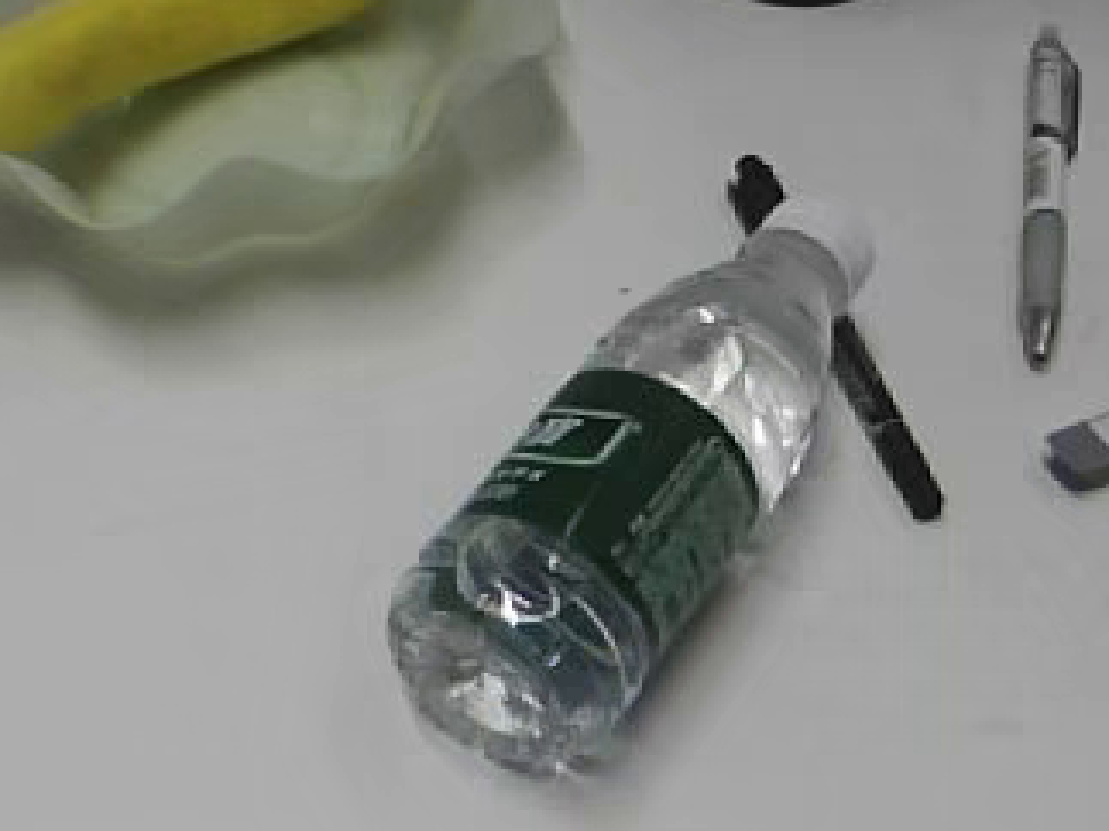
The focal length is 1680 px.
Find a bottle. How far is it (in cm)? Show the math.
Position in the image: (623, 513)
Opposite edges: (542, 408), (754, 548)
Span in the image = sqrt((754 - 542)**2 + (548 - 408)**2) = 254 px
Physical span ~ 5.9 cm
Depth = focal length * physical span / span in the image = 1680 * 5.9 / 254 = 39.0 cm
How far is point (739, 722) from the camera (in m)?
0.40
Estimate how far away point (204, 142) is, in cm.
53.8
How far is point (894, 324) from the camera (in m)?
0.47
